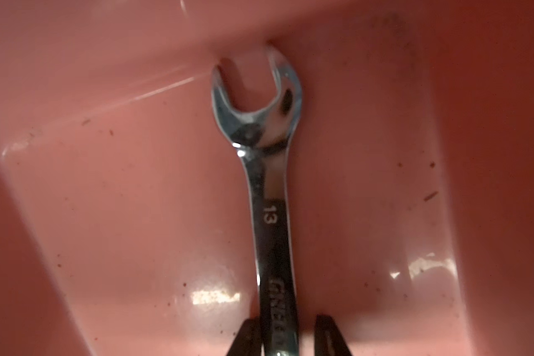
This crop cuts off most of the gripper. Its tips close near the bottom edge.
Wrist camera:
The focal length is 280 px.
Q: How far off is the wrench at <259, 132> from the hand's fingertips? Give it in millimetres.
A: Looks like 64 mm.
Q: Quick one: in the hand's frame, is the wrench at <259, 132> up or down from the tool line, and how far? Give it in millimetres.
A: Go 61 mm up.
